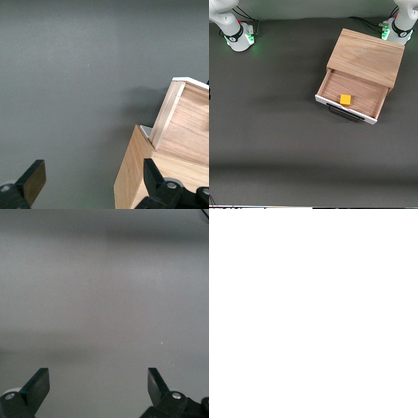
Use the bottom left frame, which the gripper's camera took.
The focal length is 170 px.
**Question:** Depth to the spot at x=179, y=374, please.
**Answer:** 55.7 cm

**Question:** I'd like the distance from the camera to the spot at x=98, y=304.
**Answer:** 52.7 cm

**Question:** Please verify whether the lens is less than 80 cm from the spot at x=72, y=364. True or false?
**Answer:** true

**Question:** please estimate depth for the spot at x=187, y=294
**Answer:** 51.7 cm

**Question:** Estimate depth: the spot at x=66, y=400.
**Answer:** 58.0 cm

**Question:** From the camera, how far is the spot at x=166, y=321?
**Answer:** 53.1 cm

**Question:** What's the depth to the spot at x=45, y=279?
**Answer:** 51.9 cm

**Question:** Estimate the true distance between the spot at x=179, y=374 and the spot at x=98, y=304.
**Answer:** 35.8 cm

